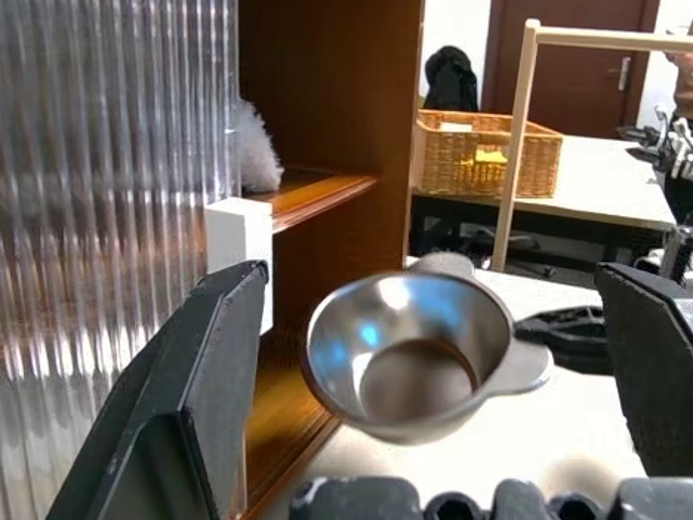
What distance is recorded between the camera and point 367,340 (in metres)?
0.38

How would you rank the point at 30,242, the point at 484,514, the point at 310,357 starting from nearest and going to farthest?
the point at 484,514 < the point at 30,242 < the point at 310,357

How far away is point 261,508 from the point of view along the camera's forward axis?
0.34 meters

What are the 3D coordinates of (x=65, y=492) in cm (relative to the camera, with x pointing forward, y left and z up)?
(6.8, 3.1, -2.6)

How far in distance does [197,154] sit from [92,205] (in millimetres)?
50

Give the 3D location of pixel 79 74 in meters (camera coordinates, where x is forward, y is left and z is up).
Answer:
(0.184, 0.081, 0.057)

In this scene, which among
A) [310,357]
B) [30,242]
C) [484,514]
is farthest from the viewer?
[310,357]

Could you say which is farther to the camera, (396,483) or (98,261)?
(98,261)

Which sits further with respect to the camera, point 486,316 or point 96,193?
point 486,316

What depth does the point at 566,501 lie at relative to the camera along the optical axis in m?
0.06

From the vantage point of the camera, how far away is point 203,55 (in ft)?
0.74

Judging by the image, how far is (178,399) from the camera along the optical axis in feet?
0.24

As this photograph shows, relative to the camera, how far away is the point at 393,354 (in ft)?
1.22

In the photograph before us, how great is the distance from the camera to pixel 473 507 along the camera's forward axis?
62 millimetres

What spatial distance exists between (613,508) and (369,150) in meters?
0.41

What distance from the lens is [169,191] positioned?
0.23 meters

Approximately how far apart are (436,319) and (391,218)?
0.369 feet

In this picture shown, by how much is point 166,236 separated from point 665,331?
0.19 metres

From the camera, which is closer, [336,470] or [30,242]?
[30,242]

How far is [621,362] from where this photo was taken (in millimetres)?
99

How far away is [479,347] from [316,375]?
10.3 centimetres

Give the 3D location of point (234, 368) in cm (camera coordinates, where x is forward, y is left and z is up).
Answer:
(9.3, 1.7, -1.7)

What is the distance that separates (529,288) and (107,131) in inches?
23.10
